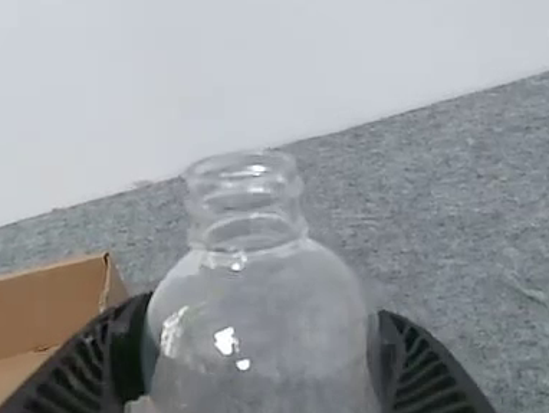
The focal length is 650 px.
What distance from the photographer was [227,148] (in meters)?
0.49

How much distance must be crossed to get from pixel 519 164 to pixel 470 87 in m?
0.13

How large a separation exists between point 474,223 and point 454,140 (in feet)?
0.28

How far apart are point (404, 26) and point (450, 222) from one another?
0.17m

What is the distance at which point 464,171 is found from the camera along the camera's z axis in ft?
1.26

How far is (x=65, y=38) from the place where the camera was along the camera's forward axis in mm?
438

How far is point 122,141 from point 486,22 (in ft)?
0.91

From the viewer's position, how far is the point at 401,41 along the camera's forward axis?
46.5 centimetres

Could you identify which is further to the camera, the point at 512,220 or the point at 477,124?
the point at 477,124

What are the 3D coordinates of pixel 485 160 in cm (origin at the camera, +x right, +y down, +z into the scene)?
(12.5, -2.7, 38.8)

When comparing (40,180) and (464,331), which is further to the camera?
(40,180)

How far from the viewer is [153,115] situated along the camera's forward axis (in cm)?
47.5

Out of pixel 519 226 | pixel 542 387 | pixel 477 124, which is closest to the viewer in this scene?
pixel 542 387

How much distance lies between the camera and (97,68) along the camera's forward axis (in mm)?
452

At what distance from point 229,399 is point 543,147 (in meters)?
0.33

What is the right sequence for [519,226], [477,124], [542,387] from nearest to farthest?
[542,387] < [519,226] < [477,124]

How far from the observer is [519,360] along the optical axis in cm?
27.3

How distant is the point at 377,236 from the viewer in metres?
0.35

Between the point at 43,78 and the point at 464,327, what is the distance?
327 millimetres

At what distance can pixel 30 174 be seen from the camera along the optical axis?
0.49 m

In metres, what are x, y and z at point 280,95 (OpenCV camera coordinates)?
(0.005, -0.082, 0.476)

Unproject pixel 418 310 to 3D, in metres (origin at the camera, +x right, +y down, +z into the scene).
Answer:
(0.068, 0.048, 0.306)

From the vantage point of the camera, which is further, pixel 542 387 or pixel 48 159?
pixel 48 159
